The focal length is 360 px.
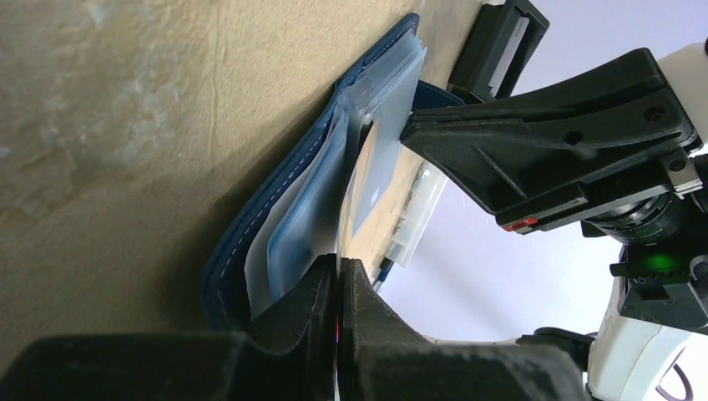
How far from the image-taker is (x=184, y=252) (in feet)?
0.282

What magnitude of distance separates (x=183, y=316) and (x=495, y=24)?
0.424 meters

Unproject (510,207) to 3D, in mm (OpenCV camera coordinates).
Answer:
(91, 2, 216)

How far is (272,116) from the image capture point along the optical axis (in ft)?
0.317

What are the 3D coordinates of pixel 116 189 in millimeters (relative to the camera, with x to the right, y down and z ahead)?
(-41, -2, 60)

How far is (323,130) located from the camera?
0.118 meters

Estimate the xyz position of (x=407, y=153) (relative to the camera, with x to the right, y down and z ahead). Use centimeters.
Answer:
(5.1, -5.3, 38.0)

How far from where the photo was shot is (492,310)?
0.887 metres

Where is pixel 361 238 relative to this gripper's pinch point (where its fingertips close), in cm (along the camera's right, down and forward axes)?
(1.0, 0.8, 18.4)

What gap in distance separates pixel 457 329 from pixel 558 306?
0.256 m

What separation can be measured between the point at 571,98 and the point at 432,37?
10.1 cm

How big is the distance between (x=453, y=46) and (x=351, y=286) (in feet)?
1.016

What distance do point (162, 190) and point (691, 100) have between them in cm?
22.4

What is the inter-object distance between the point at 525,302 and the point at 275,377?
0.922 meters

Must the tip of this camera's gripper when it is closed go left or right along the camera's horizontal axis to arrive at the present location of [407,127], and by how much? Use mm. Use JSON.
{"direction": "right", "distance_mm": 33}

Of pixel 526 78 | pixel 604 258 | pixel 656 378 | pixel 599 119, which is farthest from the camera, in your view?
pixel 604 258

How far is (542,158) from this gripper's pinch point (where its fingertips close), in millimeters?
126

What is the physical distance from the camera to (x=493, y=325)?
0.898 m

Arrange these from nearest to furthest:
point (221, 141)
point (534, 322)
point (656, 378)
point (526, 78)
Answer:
1. point (221, 141)
2. point (656, 378)
3. point (526, 78)
4. point (534, 322)

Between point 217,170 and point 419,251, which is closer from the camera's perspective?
point 217,170

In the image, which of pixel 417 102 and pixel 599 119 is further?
pixel 417 102

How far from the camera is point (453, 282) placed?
0.907 metres

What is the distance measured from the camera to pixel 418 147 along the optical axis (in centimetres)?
19.4

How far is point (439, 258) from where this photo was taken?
90.2 centimetres

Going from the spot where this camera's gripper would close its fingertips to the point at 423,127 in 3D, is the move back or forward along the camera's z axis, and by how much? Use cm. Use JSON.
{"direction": "forward", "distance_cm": 3.7}

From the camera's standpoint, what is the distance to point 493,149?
0.191m
